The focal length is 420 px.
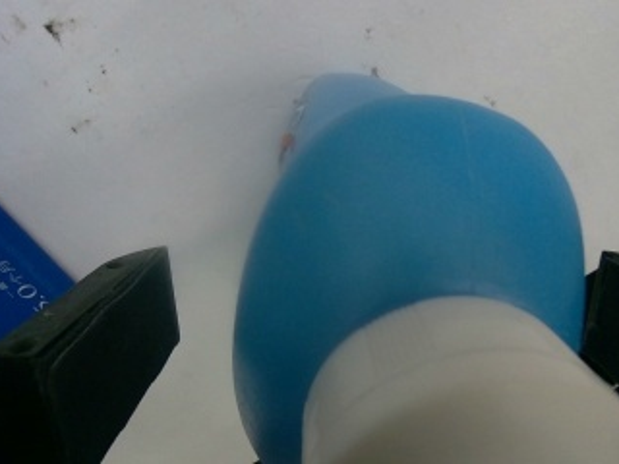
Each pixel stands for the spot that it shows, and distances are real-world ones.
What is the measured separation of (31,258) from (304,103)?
0.504 ft

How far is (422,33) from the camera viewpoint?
192 millimetres

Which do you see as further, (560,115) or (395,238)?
(560,115)

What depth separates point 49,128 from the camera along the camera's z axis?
20.5 centimetres

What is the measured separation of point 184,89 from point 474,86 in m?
0.139

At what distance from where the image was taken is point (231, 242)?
226 millimetres

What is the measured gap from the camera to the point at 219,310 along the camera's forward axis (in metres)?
0.240

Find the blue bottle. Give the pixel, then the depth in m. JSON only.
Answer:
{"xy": [411, 254], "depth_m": 0.050}

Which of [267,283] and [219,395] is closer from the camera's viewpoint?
[267,283]

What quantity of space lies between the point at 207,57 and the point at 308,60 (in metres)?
0.046

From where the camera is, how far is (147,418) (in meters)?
0.264

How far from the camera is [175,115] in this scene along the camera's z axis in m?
0.204

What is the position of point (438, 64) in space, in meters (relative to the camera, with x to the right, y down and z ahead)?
(0.062, -0.080, 0.197)

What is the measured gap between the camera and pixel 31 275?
0.209 m

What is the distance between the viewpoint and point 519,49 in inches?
7.66

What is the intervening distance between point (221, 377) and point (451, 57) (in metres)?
0.218

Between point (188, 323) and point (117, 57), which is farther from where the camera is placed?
point (188, 323)

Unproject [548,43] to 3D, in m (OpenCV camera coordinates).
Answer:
(0.115, -0.091, 0.194)
